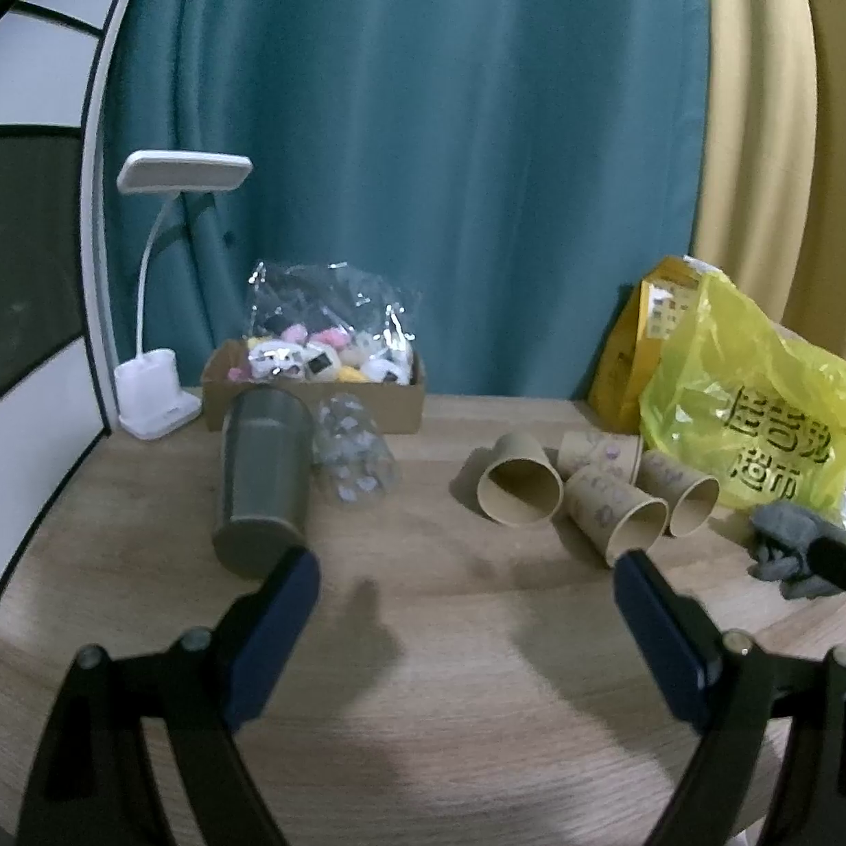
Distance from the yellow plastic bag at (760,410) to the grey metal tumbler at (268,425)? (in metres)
0.544
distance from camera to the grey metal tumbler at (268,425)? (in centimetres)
31.6
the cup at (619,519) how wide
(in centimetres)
6.0
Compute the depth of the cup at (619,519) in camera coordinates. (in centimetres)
31.9
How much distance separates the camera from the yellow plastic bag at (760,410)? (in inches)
17.0
